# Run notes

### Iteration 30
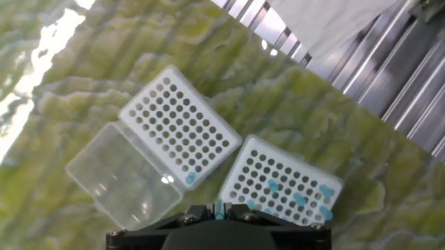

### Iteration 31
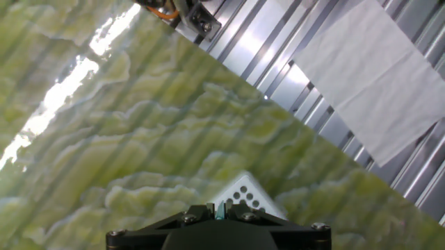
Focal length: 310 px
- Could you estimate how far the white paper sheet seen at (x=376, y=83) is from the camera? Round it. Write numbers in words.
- Forty-two centimetres.
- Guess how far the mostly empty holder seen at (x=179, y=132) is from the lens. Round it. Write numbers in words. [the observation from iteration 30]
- Thirty-five centimetres.
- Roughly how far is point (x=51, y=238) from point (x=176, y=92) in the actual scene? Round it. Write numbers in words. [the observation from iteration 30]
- Twenty-six centimetres.
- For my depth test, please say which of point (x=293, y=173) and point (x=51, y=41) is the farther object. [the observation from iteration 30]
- Point (x=51, y=41).
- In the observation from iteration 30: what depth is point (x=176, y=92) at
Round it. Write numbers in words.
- Thirty-seven centimetres.
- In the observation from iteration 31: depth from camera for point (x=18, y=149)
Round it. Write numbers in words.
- Forty-two centimetres.
